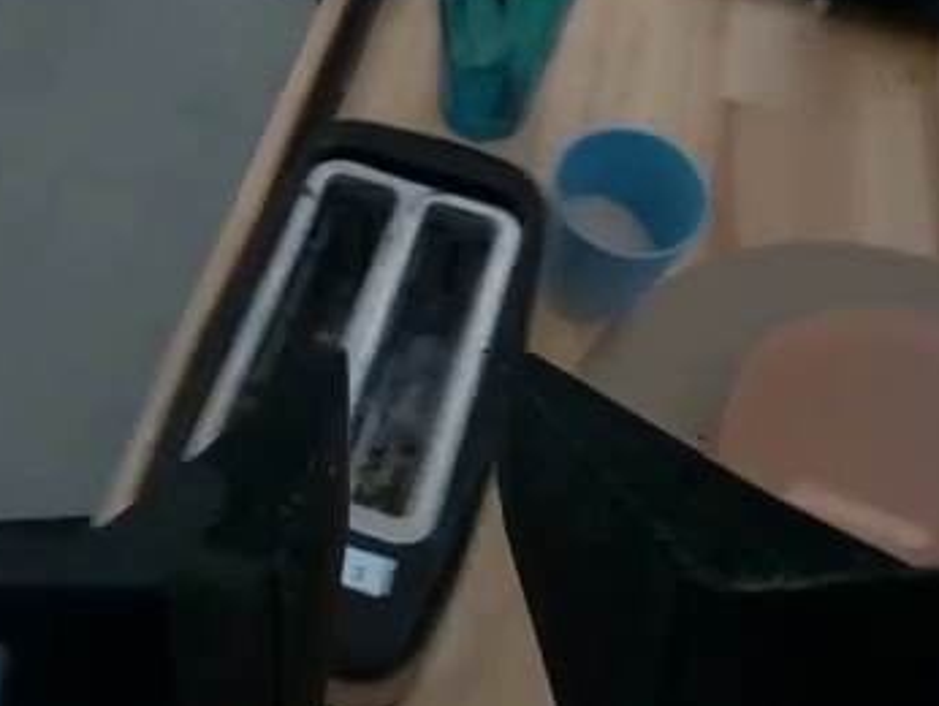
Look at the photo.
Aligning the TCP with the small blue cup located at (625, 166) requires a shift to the right.
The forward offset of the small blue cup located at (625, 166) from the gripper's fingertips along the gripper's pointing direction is 0.367 meters.
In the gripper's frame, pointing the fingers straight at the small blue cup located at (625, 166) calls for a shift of 0.135 meters to the right and 0.069 meters down.
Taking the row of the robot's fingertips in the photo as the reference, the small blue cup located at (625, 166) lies above it.
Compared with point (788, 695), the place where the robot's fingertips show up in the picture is higher.
